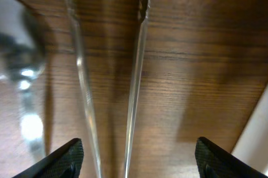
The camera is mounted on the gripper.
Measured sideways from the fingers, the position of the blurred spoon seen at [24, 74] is 0.073 m to the left.
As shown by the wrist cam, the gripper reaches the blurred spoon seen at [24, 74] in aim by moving up.
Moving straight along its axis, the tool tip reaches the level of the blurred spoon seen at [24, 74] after 0.024 m.
